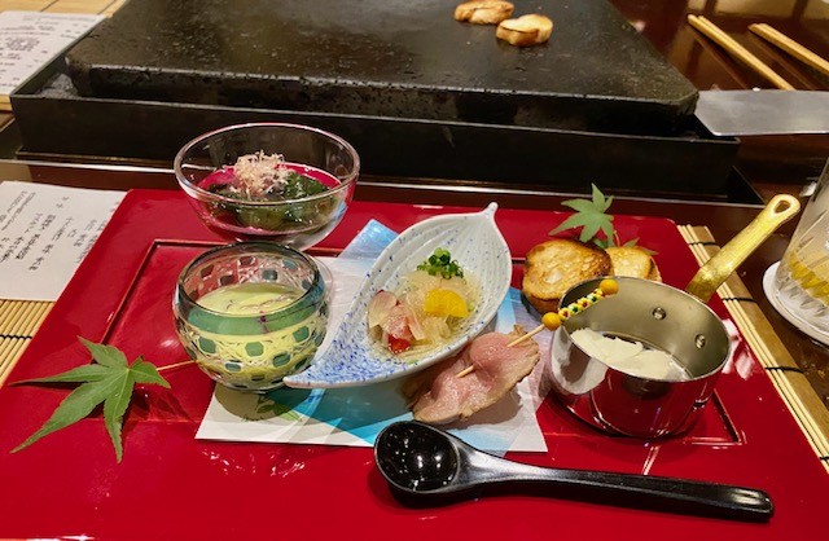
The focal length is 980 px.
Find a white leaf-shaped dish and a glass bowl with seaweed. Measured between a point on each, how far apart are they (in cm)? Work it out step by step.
White leaf-shaped dish: pixel (386, 276), depth ≈ 48.3 cm
Glass bowl with seaweed: pixel (270, 181), depth ≈ 48.9 cm
Gap across the image ≈ 7.5 cm
Depth gap = 48.9 - 48.3 = 0.6 cm
Distance = √(gap across the image² + depth gap²) = √(7.5² + 0.6²) = 7.5 cm
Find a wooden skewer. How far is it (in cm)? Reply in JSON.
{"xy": [561, 315], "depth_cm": 41.9}
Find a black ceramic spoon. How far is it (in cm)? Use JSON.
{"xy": [476, 469], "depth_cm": 39.1}
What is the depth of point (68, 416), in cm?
39.9
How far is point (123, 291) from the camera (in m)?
0.478
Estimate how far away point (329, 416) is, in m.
0.418
